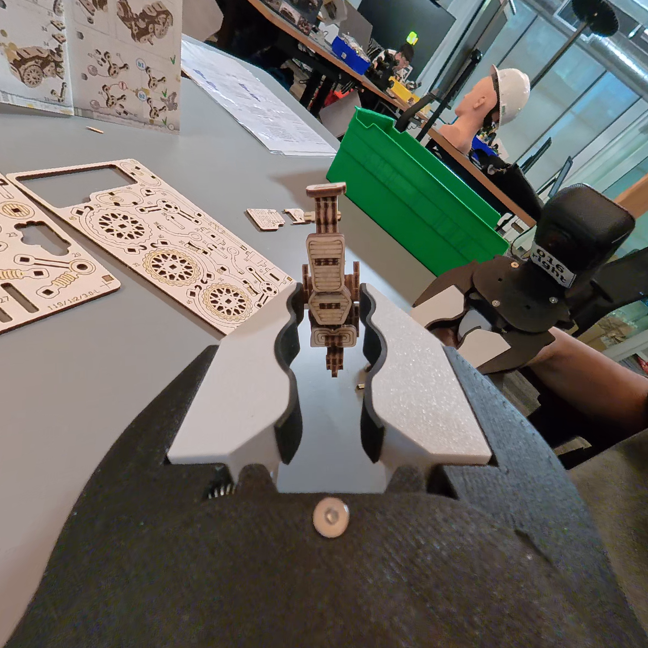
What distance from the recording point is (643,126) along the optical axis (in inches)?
164.82

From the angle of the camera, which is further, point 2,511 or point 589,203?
point 589,203

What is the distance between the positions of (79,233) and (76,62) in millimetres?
155

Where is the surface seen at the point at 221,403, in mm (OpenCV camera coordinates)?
(-25, 20, 77)

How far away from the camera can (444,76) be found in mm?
986

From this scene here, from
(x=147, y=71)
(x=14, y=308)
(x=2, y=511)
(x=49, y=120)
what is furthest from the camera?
(x=147, y=71)

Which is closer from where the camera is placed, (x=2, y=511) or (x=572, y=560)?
(x=572, y=560)

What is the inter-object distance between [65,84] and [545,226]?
0.359 metres

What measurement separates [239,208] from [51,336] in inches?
7.50

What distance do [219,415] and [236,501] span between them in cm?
2.4

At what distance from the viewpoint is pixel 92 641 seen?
41 millimetres

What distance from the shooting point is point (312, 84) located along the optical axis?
8.739ft

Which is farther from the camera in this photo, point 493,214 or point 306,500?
point 493,214

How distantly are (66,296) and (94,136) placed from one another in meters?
0.166

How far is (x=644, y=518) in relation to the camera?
20.2cm

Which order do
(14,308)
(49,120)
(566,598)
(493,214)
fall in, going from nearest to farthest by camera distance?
1. (566,598)
2. (14,308)
3. (49,120)
4. (493,214)

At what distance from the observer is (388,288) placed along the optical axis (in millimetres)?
350

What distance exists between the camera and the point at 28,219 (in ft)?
0.553

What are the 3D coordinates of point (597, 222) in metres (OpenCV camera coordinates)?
(0.153, -0.057, 0.157)

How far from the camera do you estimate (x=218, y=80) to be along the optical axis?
18.36 inches

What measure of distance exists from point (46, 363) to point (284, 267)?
172mm

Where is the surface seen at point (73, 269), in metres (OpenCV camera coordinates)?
(-0.133, -0.030, 0.166)

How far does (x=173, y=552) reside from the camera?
0.048 m
